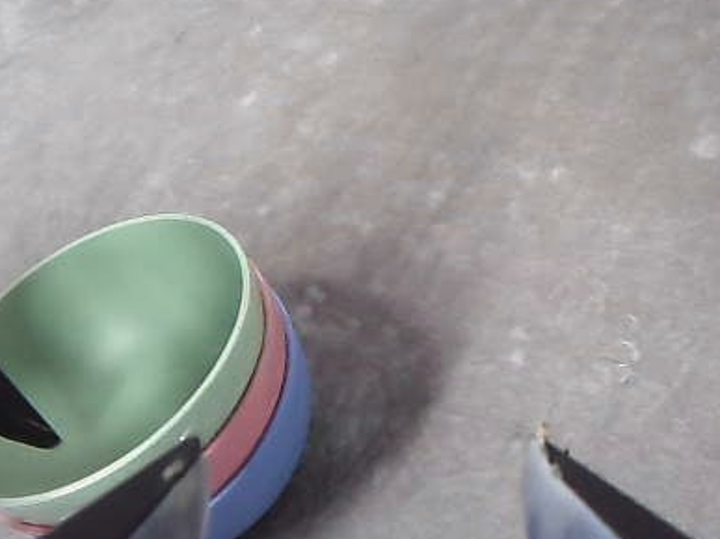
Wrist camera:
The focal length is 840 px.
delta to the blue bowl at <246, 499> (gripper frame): Left: 0.051 m, down: 0.138 m, forward: 0.188 m
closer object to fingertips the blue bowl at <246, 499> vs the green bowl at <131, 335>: The blue bowl
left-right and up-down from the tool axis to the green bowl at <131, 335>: Left: 0.119 m, down: 0.101 m
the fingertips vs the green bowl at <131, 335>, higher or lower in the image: Lower
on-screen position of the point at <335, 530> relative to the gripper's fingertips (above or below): Below
